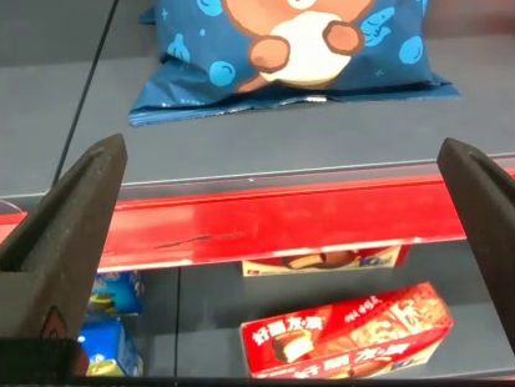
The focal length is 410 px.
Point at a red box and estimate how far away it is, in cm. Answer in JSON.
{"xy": [352, 332], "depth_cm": 47.6}
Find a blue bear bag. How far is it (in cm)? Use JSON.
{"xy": [289, 18], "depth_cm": 25.1}
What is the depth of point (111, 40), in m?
0.34
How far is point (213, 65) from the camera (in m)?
0.25
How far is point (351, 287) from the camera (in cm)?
60.5
